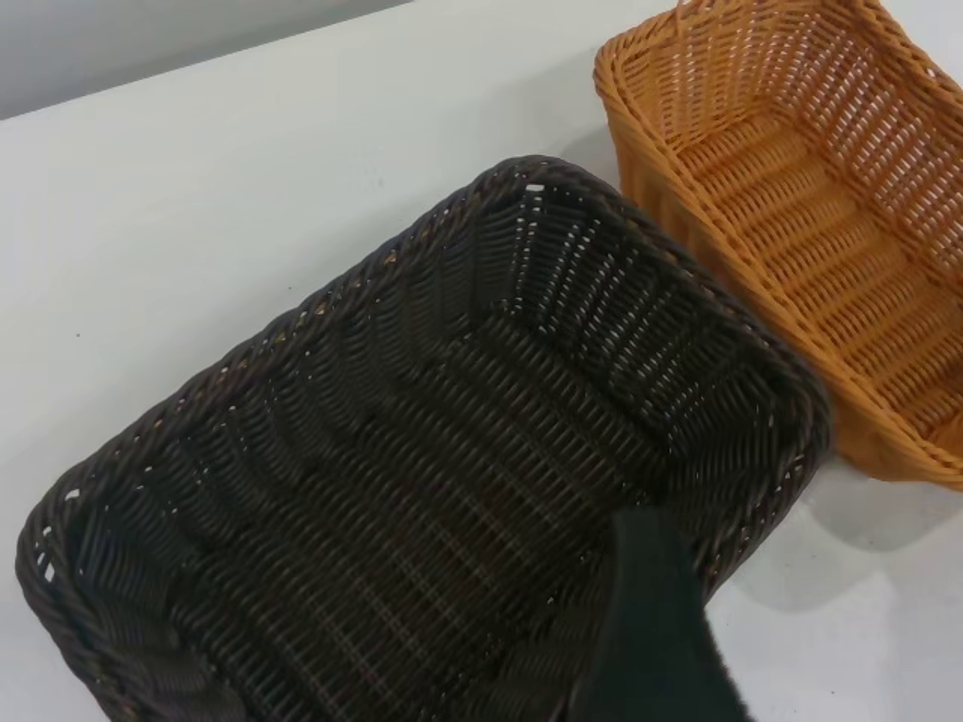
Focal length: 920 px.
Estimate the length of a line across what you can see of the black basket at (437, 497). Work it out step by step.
Actual span ≈ 19.6 cm
Edges: (285, 312), (569, 691)
Span in the image = sqrt((569 - 285)^2 + (691 - 312)^2) = 474 px
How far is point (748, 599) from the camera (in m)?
0.482
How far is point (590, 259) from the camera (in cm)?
47.4
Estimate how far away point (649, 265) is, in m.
0.448
